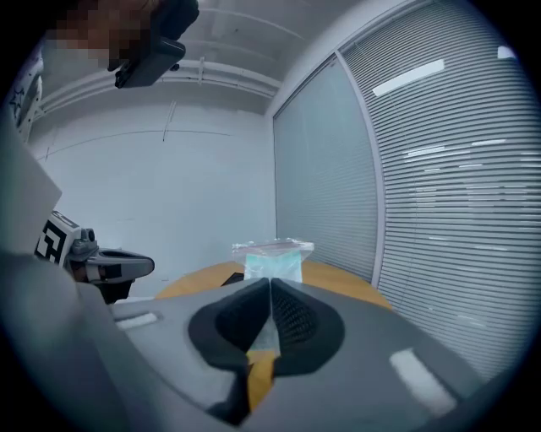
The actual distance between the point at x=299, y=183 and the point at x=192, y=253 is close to 55.5 in.
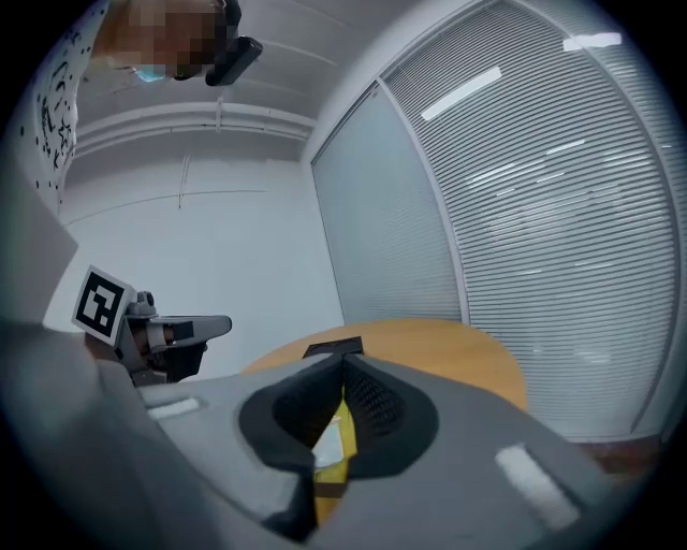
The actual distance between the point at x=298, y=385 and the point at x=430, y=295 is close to 36.9 in.
